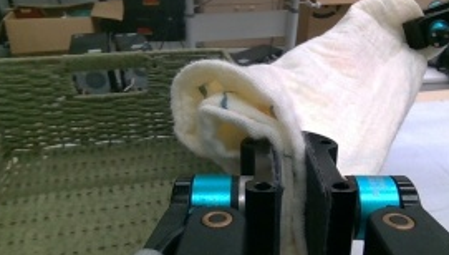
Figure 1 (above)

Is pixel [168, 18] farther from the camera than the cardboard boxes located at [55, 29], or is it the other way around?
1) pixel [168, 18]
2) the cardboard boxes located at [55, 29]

1

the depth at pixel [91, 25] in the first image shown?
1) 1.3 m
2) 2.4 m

2

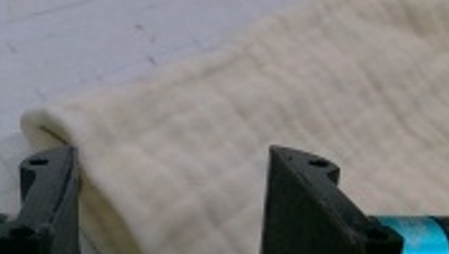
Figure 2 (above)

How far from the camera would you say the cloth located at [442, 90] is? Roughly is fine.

0.2 m

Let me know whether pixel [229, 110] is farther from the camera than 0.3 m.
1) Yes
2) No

2

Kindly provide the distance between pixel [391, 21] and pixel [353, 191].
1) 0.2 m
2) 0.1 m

2

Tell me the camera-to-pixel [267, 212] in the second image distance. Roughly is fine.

0.1 m

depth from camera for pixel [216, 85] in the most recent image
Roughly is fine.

0.2 m

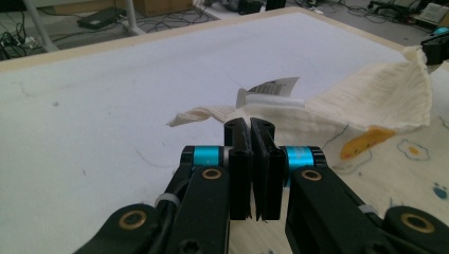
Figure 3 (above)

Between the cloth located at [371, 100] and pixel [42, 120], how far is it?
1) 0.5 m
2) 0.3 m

2

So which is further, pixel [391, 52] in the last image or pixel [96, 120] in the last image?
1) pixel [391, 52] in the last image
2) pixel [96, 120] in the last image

1

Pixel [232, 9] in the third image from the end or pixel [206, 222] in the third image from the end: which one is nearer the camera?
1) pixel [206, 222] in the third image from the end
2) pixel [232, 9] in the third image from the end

1

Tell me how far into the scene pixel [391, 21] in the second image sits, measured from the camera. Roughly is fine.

0.2 m

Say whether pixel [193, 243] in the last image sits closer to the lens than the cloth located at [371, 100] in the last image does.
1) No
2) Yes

2

